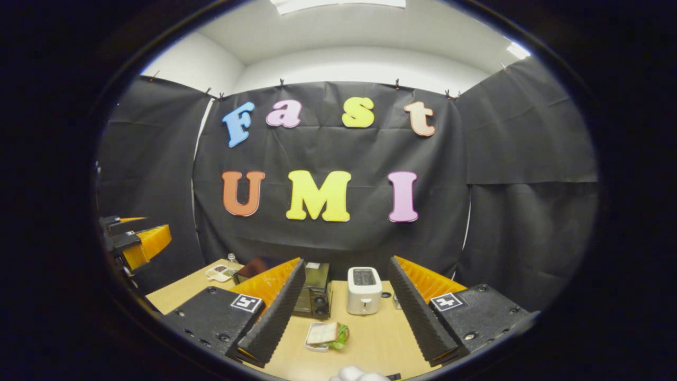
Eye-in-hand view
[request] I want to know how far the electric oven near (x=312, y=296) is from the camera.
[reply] That's 43.7 centimeters.
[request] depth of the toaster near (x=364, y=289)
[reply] 48.7 centimeters.
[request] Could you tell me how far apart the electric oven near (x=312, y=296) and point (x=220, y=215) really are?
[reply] ~87.0 centimeters
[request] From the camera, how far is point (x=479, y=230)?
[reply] Around 72.5 centimeters.
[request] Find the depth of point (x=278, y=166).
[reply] Depth: 92.9 centimeters.
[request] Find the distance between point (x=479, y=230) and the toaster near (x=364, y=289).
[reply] I get 77.9 centimeters.
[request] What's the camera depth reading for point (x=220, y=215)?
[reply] Around 90.4 centimeters.
